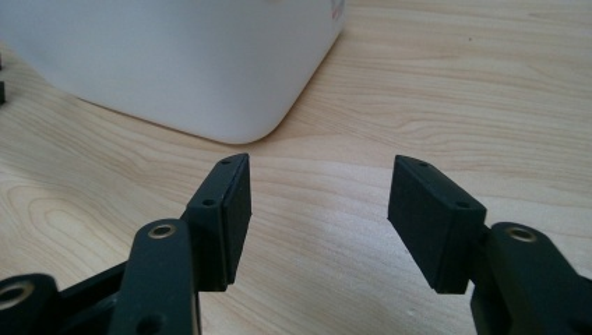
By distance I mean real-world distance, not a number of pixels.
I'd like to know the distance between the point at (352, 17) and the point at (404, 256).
Approximately 0.220 meters

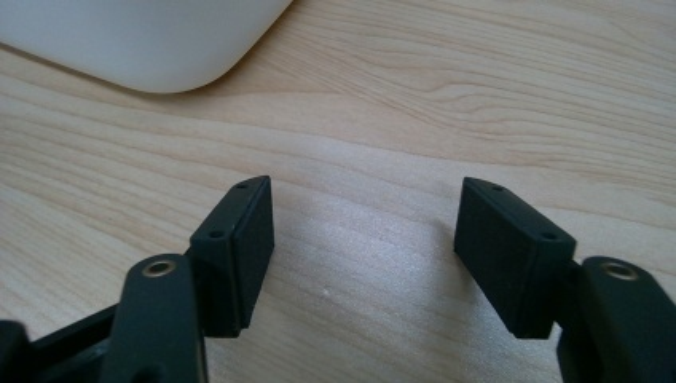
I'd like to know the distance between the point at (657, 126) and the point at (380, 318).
Approximately 0.133 meters

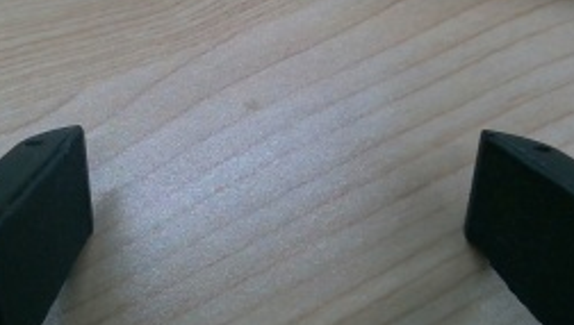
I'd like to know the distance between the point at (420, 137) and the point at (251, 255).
Approximately 0.047 meters

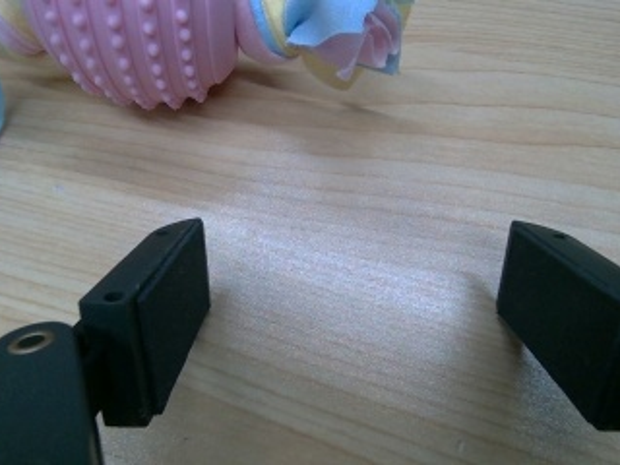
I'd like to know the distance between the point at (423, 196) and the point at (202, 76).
Approximately 0.071 meters

